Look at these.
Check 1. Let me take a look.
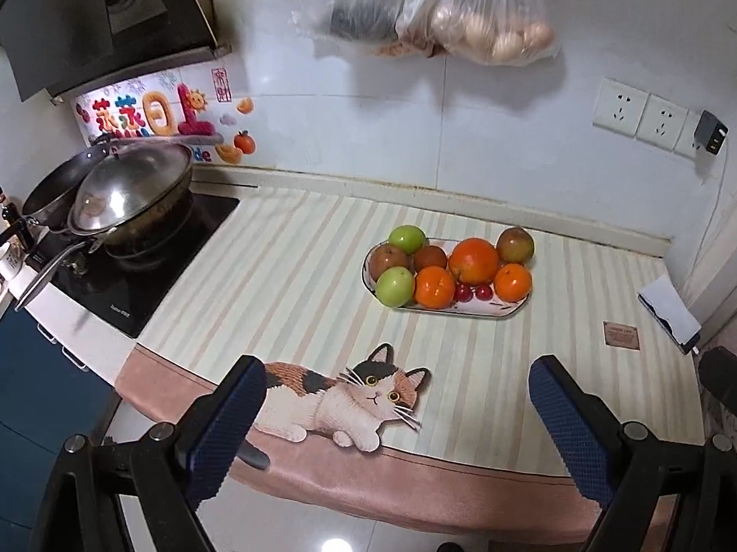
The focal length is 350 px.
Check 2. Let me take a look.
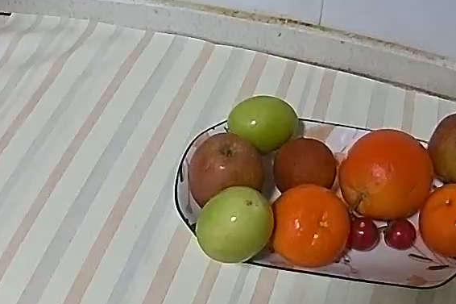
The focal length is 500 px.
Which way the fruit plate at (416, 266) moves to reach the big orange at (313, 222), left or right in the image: left.
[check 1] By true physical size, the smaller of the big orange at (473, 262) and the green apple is the green apple.
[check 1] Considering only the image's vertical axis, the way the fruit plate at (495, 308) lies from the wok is down.
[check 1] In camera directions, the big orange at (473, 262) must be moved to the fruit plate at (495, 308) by 1.6 inches right, 2.9 inches down and 0.3 inches forward.
